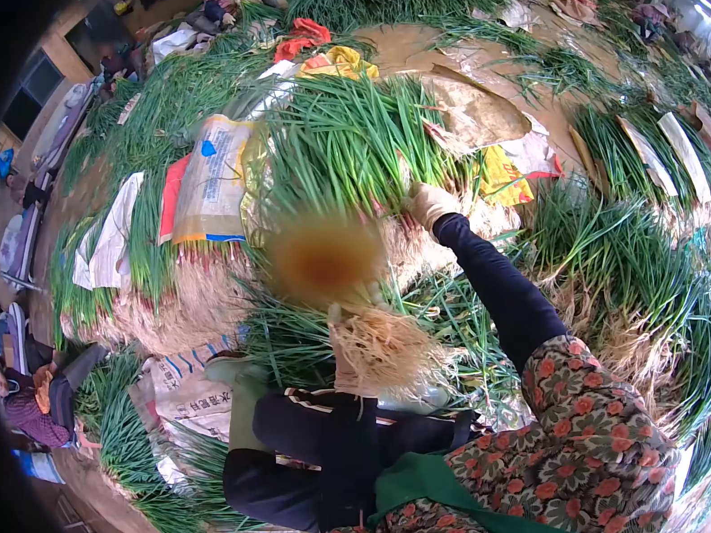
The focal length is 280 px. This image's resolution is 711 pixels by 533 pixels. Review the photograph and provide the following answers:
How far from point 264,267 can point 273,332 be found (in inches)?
6.96

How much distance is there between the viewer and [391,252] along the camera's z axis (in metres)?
0.57

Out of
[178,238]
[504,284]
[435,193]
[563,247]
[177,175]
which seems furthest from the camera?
[177,175]

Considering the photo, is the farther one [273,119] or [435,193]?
[273,119]

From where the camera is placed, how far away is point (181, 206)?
62.2cm

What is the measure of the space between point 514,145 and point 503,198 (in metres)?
0.42

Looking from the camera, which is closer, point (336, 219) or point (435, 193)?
point (435, 193)

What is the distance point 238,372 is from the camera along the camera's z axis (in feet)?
2.34

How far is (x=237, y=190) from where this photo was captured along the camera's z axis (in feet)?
2.18

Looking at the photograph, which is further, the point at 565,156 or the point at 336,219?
the point at 565,156

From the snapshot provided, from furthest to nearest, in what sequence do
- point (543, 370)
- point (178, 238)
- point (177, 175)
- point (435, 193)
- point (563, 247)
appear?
1. point (177, 175)
2. point (563, 247)
3. point (178, 238)
4. point (435, 193)
5. point (543, 370)

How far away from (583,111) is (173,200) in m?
1.78

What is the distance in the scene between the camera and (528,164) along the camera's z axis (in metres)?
0.83

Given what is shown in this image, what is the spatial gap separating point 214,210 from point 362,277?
402 mm

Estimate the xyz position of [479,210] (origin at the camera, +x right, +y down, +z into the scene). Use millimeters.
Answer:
(296, -136, 608)

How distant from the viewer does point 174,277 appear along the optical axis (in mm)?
602

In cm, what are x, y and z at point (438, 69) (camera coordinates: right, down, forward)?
(28.2, -74.5, 80.7)

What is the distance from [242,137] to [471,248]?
2.388 feet

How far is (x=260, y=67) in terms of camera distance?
1266mm

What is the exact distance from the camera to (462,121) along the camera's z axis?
63.7cm

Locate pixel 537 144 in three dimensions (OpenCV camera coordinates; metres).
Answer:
(0.710, -0.499, 0.849)

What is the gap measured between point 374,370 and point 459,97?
31.59 inches

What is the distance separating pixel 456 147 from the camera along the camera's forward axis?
1.945 feet
